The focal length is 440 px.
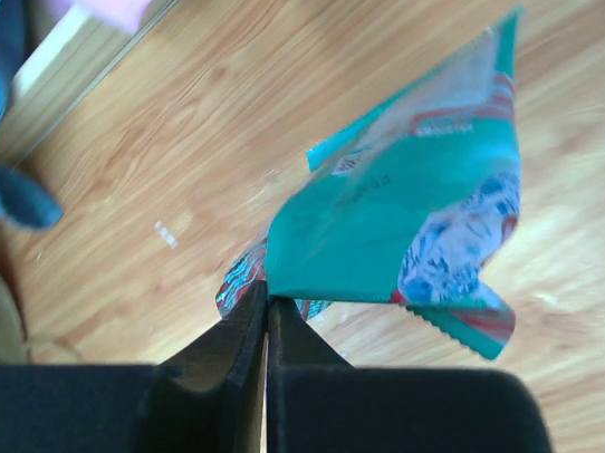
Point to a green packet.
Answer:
(403,223)

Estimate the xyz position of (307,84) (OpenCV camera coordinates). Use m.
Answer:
(0.003, -0.097, 0.298)

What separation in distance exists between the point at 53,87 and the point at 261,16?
0.174 m

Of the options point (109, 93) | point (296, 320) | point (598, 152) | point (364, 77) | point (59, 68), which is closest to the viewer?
point (296, 320)

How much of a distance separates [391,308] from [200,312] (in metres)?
0.157

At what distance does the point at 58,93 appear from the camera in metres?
0.344

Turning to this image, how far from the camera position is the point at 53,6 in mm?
353

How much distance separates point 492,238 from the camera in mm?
114

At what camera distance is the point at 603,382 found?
10.19 inches

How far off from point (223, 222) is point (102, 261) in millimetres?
135

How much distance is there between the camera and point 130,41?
335mm

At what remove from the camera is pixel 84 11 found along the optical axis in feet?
0.950

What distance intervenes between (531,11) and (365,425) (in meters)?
0.283

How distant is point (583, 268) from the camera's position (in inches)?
10.03

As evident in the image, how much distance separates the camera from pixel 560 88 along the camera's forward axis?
0.810 feet

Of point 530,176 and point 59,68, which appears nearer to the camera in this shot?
point 530,176

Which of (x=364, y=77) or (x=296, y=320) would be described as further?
(x=364, y=77)

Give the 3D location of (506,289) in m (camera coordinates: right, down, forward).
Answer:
(0.126, 0.039, 0.271)
